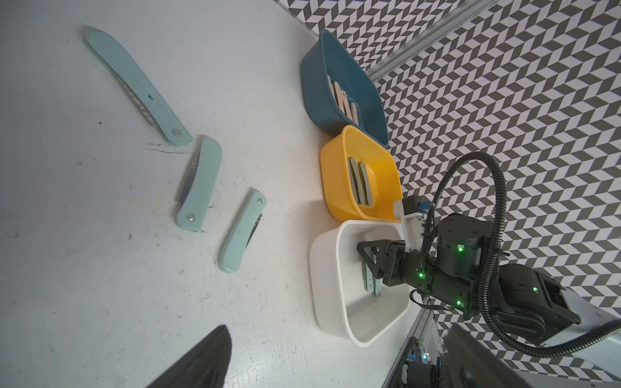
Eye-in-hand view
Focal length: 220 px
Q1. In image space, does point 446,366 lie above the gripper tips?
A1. no

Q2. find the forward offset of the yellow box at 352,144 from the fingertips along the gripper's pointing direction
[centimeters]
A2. 41.3cm

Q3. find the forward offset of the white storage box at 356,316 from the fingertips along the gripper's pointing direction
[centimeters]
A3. 21.1cm

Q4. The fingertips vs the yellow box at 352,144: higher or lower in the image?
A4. lower

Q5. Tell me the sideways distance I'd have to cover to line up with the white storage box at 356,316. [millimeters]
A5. 50mm to the right

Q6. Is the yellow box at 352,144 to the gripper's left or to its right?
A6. right

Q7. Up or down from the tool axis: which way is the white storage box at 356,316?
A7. down

